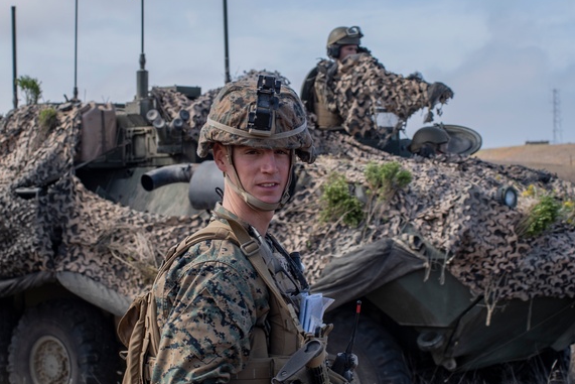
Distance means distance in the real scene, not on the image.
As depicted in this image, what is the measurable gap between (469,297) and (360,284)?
643 millimetres

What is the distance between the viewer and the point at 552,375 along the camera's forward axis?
7.71 metres

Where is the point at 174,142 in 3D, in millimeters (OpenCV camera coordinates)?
(-840, -368, 8270)

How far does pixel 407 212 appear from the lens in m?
6.53

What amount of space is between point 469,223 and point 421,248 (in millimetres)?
322

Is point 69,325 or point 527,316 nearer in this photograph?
point 527,316

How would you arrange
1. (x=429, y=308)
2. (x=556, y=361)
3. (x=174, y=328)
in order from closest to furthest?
(x=174, y=328)
(x=429, y=308)
(x=556, y=361)

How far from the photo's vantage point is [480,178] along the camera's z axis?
7126 mm

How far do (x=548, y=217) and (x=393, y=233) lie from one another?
879 mm

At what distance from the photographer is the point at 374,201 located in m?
6.63

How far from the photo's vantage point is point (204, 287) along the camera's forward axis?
2781 mm

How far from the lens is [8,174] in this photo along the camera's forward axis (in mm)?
8283

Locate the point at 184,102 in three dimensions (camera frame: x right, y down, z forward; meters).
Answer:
(-0.76, -0.67, 8.23)

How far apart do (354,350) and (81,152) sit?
9.59ft

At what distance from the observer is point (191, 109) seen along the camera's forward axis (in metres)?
7.99

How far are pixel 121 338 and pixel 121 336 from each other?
73 mm

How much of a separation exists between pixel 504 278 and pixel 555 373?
1.71 metres

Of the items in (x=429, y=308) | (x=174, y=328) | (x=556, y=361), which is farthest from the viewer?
(x=556, y=361)

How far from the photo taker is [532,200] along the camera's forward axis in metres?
6.59

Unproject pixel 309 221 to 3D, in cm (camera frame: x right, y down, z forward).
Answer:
(13, 18, 679)

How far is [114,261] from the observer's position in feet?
24.8

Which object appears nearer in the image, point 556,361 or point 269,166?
point 269,166

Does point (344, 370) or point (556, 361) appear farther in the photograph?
point (556, 361)
